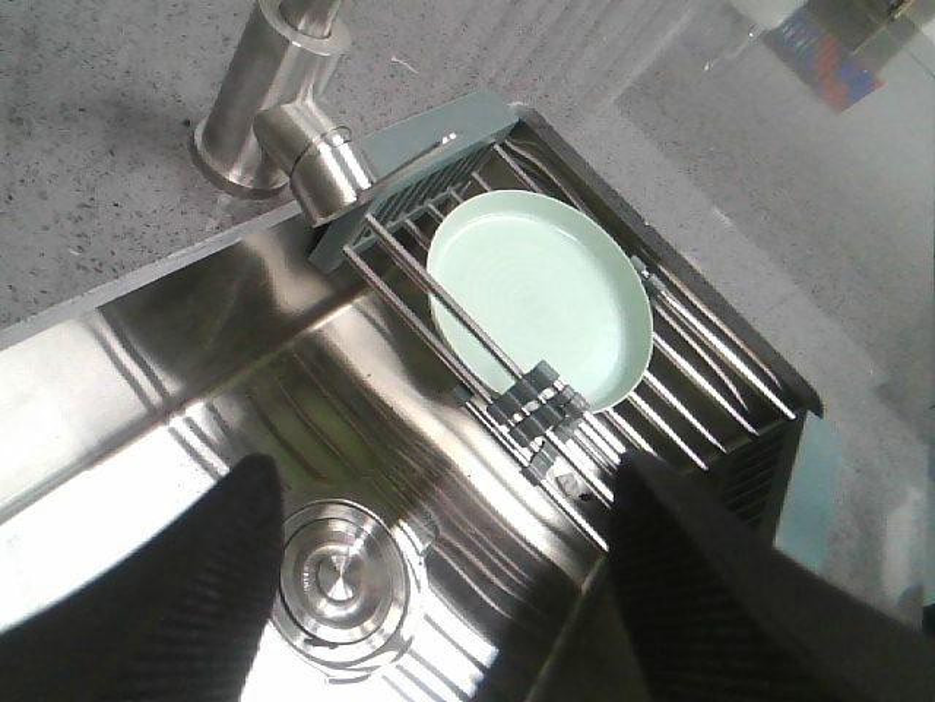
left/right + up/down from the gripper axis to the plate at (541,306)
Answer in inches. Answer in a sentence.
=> In the end effector's frame, pointing the fingers straight at the plate at (541,306) calls for a shift of 2.9 in right and 4.7 in down.
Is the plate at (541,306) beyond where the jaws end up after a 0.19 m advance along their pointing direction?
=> Yes
